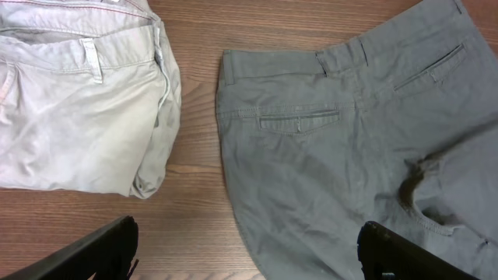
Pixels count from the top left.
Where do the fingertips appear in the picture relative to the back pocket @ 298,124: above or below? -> Below
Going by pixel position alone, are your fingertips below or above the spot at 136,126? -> Below
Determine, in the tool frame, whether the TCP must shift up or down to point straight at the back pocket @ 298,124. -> Down
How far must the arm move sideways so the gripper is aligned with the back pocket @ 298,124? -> Right by 75 mm
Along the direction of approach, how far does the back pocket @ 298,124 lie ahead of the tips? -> ~294 mm
